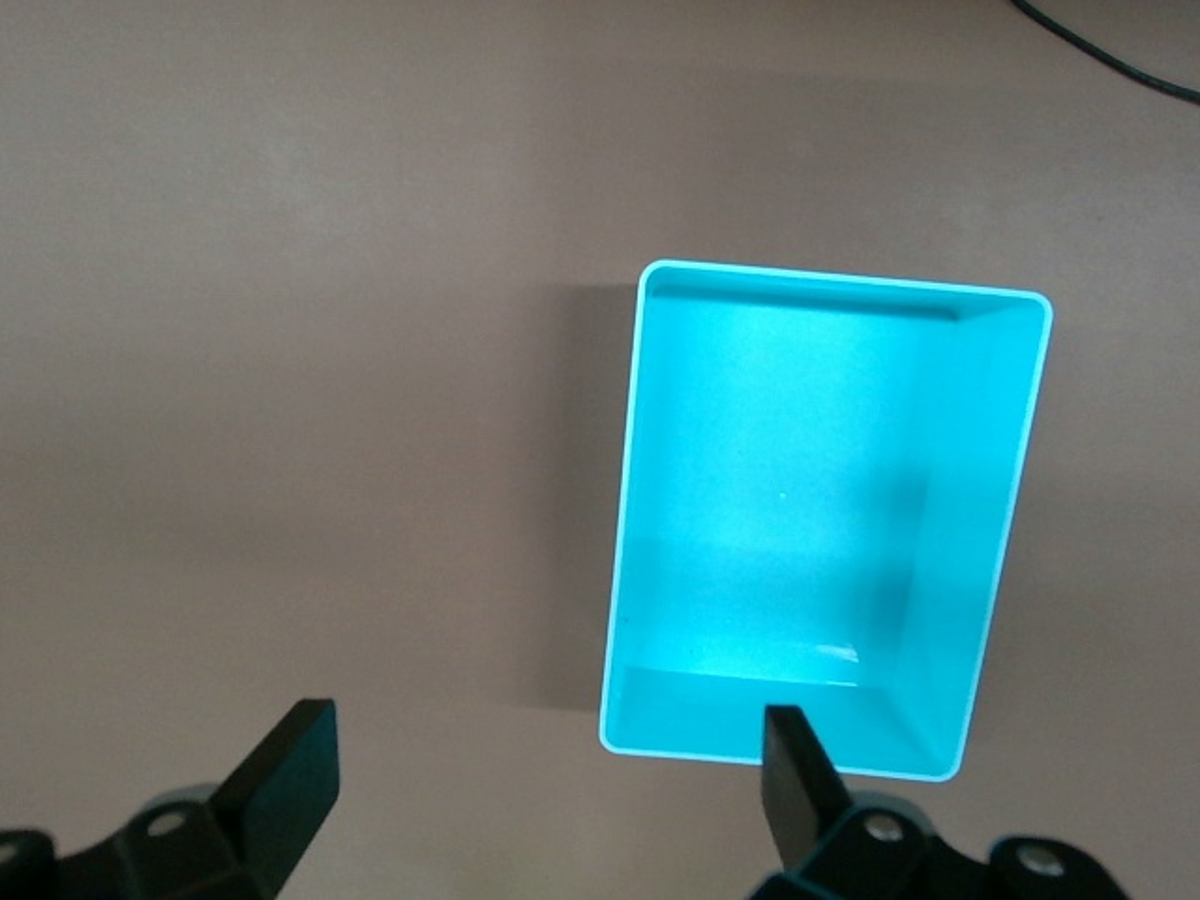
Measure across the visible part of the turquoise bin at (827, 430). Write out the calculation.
Real size ~ 25.8 cm
Edges: (621, 503), (1006, 538)
Size in pixels = sqrt((1006 - 621)**2 + (538 - 503)**2) = 387 px
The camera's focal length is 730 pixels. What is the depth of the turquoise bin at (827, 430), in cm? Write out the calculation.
Distance from the camera = focal length * real size / size in pixels = 730 * 25.8 / 387 = 48.7 cm
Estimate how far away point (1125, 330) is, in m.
0.510
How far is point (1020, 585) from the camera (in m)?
0.551
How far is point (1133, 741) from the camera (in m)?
0.575
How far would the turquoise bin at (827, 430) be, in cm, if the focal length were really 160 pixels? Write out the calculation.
Distance from the camera = focal length * real size / size in pixels = 160 * 25.8 / 387 = 10.7 cm
